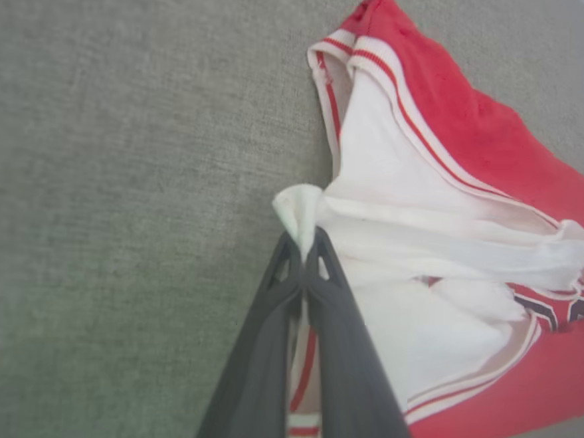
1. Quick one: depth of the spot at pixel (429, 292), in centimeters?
Roughly 14.8 centimeters
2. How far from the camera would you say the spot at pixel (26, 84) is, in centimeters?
Roughly 10.7 centimeters
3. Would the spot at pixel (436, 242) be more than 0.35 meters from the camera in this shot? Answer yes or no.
No
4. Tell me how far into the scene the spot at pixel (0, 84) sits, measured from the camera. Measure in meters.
Roughly 0.105 meters
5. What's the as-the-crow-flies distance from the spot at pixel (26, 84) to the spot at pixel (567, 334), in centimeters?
Roughly 31.2 centimeters
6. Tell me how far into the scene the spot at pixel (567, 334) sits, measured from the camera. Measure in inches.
Roughly 8.0 inches
